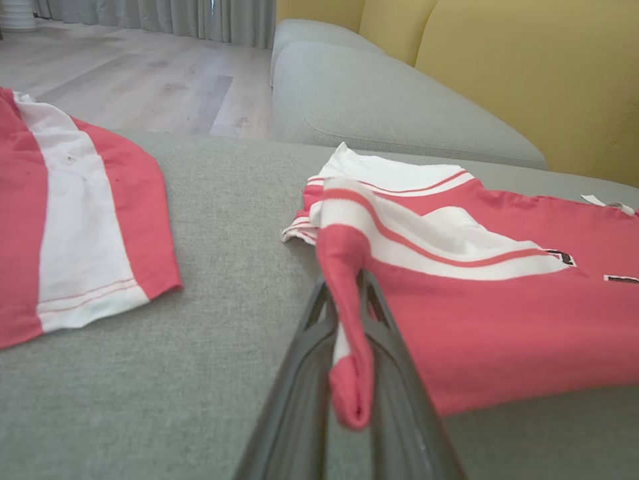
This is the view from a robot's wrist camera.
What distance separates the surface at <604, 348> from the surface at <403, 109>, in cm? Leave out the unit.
61.2

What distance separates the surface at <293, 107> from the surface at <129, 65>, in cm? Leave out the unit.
181.3

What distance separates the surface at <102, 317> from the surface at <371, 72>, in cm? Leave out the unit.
94.2

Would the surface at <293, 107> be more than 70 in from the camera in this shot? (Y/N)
N.

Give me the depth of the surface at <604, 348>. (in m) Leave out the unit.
0.136

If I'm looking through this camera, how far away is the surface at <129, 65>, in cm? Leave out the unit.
198.3

